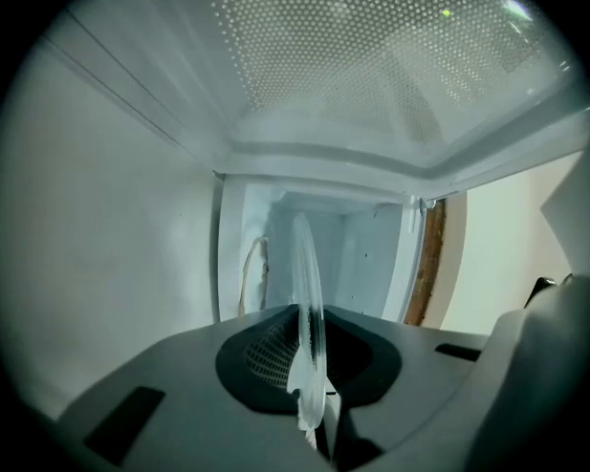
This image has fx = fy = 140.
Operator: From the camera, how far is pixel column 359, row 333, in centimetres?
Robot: About 6 cm
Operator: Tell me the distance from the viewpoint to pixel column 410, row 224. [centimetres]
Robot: About 13 cm
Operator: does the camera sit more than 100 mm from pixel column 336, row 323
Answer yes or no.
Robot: No
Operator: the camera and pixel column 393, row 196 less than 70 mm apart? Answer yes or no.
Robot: No
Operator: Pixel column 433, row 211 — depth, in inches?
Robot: About 18 in
